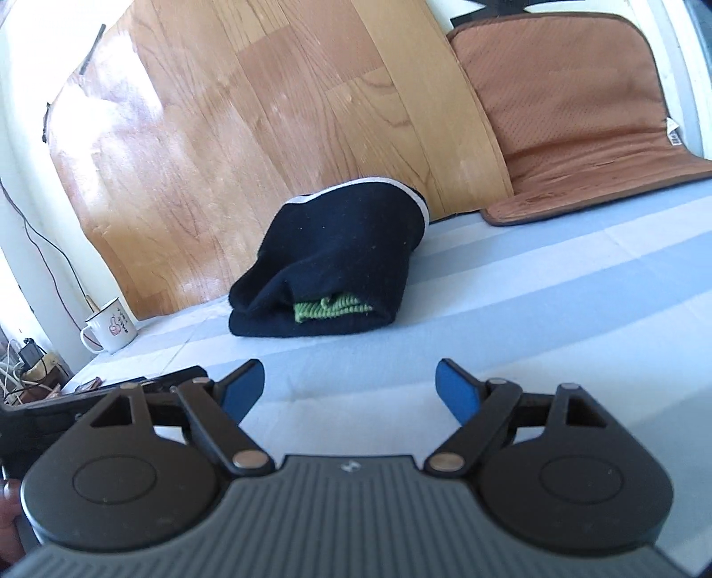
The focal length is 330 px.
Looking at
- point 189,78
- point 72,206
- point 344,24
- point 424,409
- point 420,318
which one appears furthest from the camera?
point 72,206

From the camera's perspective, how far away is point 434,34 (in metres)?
0.320

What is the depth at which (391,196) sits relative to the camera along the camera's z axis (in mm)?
307

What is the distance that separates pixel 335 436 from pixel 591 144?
46.0 cm

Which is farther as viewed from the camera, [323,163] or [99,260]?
[99,260]

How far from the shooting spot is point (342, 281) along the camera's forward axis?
23.7 cm

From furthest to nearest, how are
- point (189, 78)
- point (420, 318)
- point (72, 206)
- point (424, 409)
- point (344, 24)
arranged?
1. point (72, 206)
2. point (189, 78)
3. point (344, 24)
4. point (420, 318)
5. point (424, 409)

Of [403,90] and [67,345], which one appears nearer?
[403,90]

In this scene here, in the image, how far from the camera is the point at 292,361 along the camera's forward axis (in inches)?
10.04

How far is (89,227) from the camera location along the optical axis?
0.544 m

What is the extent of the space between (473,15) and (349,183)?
0.296 m

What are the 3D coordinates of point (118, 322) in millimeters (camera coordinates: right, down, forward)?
(-445, 72, 523)

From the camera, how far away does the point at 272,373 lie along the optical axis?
0.826 ft

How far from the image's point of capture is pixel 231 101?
406 mm

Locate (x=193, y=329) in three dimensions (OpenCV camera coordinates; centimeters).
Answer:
(-22.4, 6.4, 43.8)

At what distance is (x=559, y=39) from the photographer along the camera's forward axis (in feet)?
0.914

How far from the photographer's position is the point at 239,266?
0.532 metres

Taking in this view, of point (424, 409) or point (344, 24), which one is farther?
point (344, 24)

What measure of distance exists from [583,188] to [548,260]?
15.0cm

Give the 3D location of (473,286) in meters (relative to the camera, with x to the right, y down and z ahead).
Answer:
(0.096, 0.002, 0.242)

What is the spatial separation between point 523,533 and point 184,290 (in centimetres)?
64.3

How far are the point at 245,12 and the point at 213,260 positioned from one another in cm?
41.2

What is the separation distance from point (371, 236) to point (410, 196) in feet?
0.303
